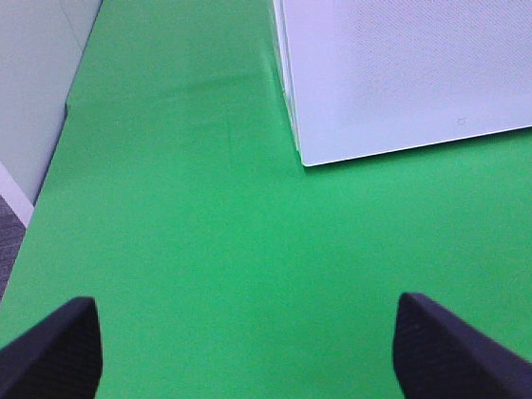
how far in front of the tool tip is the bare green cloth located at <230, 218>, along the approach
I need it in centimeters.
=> Around 39.8 centimeters to go.
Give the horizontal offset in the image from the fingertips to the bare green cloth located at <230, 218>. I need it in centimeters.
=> Probably 1.4 centimeters left.
